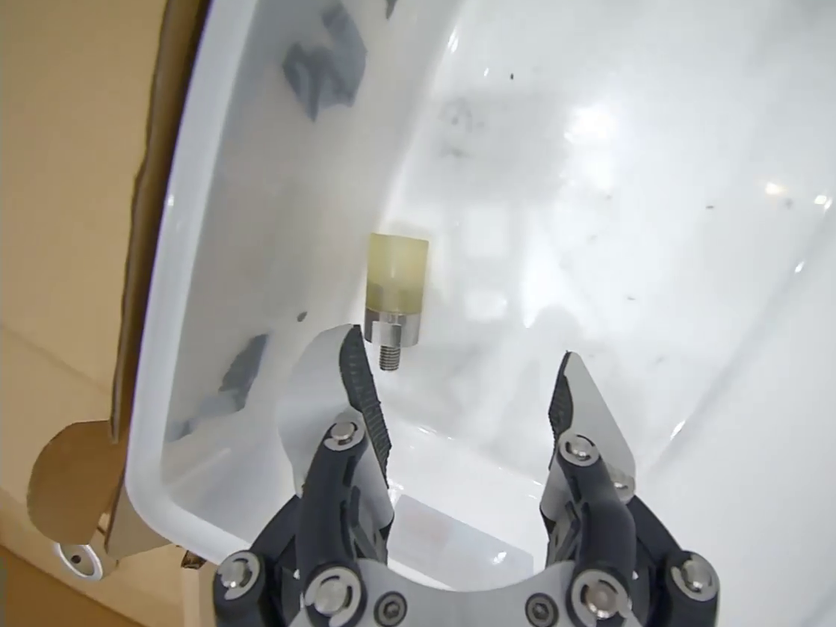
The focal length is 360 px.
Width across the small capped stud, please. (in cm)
The small capped stud: about 2.4 centimeters.
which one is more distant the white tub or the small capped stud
The small capped stud is further away.
